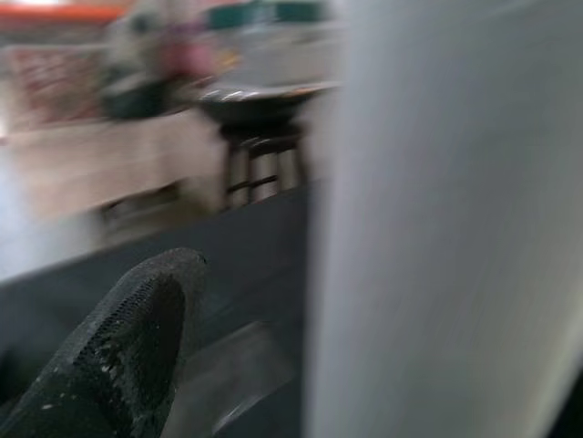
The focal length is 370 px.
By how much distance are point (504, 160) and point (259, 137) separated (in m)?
0.954

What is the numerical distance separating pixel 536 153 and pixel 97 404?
3.00 inches

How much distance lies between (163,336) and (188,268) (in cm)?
2.7

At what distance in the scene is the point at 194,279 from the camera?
91 mm

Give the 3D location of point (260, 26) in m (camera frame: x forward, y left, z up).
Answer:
(0.827, 0.073, 0.429)

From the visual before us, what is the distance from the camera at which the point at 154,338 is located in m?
0.069

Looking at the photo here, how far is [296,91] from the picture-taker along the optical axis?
0.897 meters

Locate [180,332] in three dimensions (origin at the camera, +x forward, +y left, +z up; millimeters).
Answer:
(73, 22, -23)

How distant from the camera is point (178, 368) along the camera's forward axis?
7.2 centimetres

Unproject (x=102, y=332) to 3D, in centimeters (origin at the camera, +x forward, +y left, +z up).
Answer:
(6.1, 3.2, -2.0)

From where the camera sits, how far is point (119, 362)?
0.202 ft

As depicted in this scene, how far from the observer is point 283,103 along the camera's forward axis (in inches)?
35.86

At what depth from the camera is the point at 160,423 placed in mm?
64

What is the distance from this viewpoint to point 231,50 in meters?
0.879

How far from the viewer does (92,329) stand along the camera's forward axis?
0.061 m

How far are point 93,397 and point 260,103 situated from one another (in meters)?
0.905

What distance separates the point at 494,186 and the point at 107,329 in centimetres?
6.6
